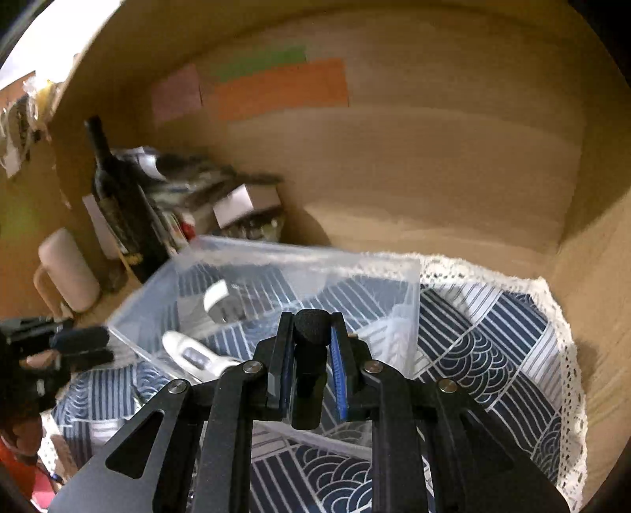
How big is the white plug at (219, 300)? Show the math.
True size: about 4.6 cm
Endpoints: (212, 284), (230, 322)
Size in pixels = sqrt((230 - 212)^2 + (322 - 284)^2) = 42 px
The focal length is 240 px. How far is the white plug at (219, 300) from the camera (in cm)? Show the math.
Distance from the camera = focal length * true size / size in pixels = 240 * 4.6 / 42 = 26.3 cm
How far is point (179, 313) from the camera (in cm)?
27.1
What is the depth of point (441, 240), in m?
0.296
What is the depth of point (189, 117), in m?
0.328
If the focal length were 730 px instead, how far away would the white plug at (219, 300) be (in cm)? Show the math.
Distance from the camera = focal length * true size / size in pixels = 730 * 4.6 / 42 = 80.0 cm
